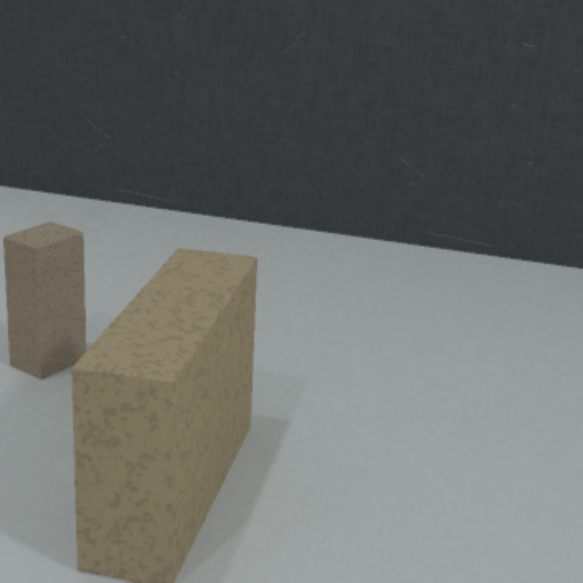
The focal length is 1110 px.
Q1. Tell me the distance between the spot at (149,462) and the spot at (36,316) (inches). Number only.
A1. 6.7

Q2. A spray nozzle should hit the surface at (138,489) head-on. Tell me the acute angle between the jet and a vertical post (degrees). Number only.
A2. 90

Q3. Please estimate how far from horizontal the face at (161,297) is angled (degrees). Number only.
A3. 0

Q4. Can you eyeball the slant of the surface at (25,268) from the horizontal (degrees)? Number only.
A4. 90

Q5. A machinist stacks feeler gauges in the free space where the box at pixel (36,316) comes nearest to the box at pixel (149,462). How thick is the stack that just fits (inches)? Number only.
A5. 2.8

